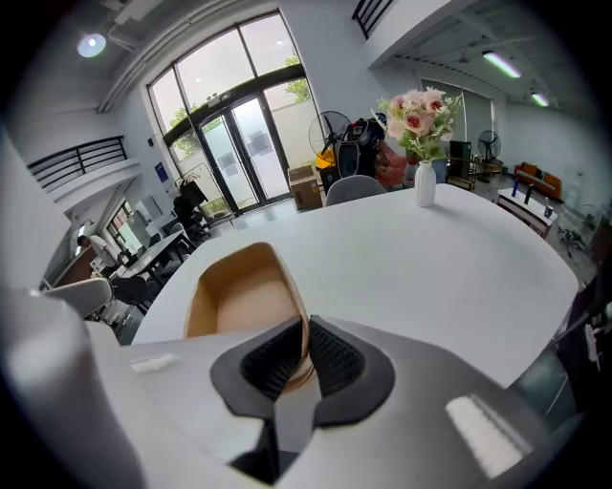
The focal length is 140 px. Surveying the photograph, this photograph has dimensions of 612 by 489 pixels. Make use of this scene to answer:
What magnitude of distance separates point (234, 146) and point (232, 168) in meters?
0.509

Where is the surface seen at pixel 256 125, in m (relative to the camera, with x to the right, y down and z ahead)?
(-1.027, -2.518, 2.460)

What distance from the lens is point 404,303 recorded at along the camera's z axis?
185mm

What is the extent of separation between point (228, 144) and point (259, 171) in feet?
3.149

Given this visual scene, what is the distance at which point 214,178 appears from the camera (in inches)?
116.84

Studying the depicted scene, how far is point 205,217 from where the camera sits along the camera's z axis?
11.611 feet

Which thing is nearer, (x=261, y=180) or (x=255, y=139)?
(x=255, y=139)

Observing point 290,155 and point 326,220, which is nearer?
point 326,220

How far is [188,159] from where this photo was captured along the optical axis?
2647 millimetres

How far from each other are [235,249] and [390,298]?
47.2 cm

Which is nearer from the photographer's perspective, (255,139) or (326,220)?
(326,220)

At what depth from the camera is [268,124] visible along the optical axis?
2447 mm

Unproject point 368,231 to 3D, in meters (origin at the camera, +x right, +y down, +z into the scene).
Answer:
(0.161, -0.032, 0.348)

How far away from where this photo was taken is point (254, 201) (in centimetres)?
346.3

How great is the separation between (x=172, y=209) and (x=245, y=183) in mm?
2162

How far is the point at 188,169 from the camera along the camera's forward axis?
2782 millimetres

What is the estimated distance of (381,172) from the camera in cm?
184.2

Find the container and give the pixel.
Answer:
(239,307)

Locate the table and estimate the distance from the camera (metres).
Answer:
(431, 257), 0.226 metres
